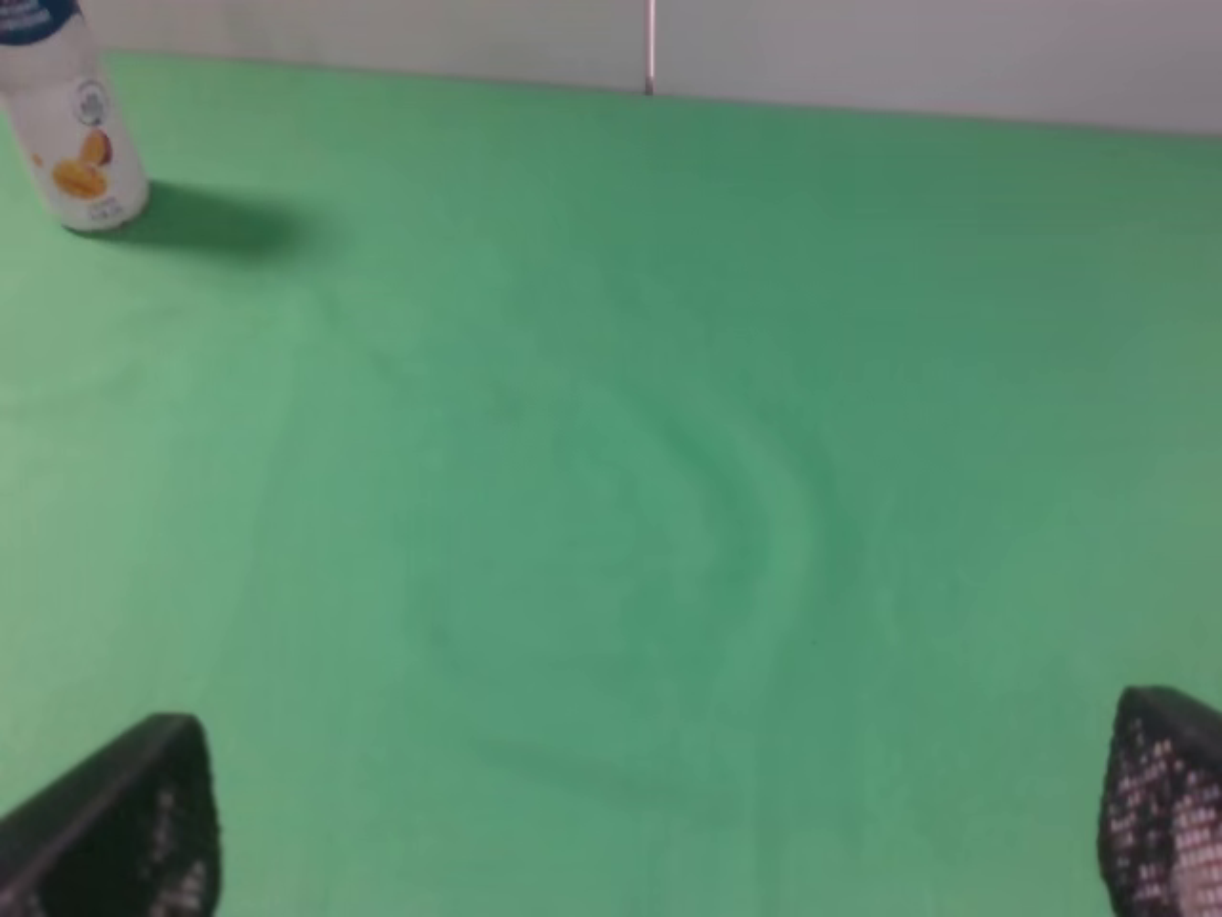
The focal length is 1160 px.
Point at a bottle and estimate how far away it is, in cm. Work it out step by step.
Pixel: (73, 138)
Edge pixels: (14, 130), (111, 93)
Span in pixels = sqrt((111 - 14)^2 + (130 - 93)^2) = 104 px
Actual span ≈ 4.7 cm
Distance from the camera = focal length * actual span / span in pixels = 1160 * 4.7 / 104 = 52.4 cm
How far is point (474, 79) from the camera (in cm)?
68.7
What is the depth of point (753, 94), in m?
0.67
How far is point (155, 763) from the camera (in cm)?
9.8
